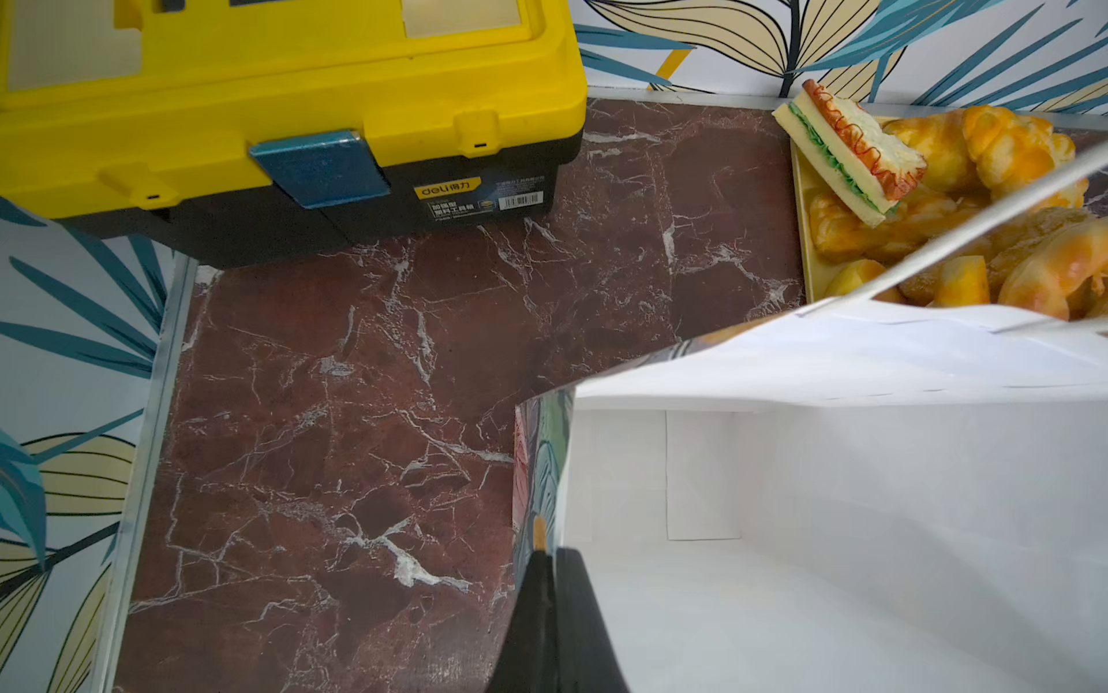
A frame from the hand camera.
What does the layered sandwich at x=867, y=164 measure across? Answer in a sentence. I'd say 7.2 cm.
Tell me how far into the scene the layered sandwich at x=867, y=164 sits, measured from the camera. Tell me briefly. Close to 35.9 cm.
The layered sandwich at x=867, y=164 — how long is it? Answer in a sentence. It measures roughly 14.0 cm.
